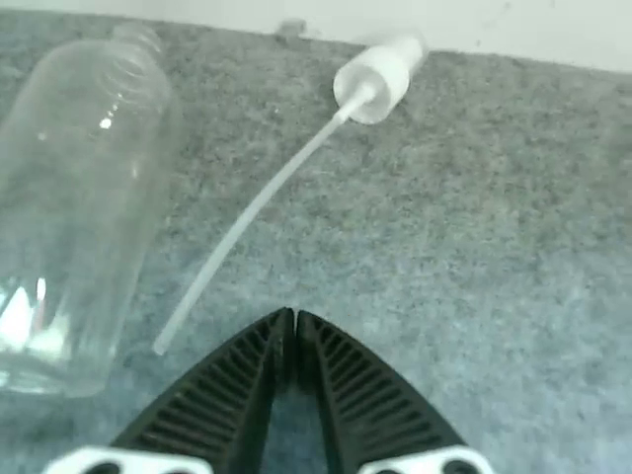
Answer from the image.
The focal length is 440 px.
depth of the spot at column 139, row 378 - 13.7 cm.
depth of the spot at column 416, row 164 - 18.4 cm.
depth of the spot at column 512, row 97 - 20.8 cm.
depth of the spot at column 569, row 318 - 15.5 cm.
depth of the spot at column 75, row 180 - 16.0 cm.
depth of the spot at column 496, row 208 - 17.6 cm.
